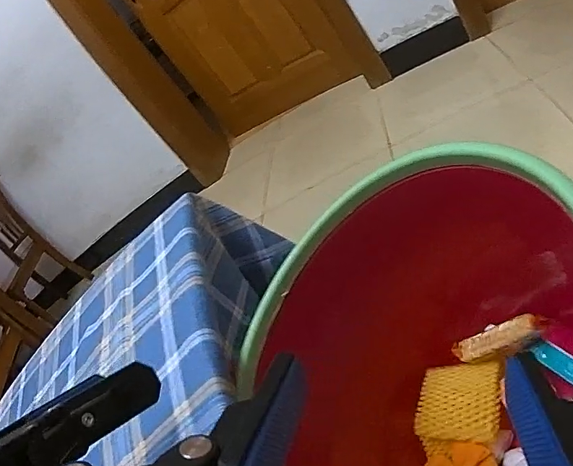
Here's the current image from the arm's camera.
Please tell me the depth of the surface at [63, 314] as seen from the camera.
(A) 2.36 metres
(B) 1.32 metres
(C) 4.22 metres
A
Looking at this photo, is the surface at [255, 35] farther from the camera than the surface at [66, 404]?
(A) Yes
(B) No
A
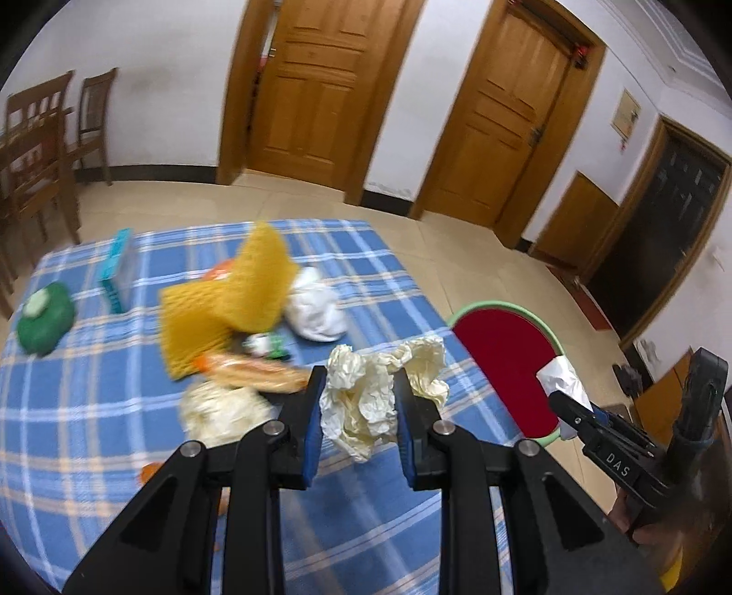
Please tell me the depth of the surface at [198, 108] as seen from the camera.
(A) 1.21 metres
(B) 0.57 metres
A
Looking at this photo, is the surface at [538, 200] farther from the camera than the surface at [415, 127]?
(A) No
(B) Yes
B
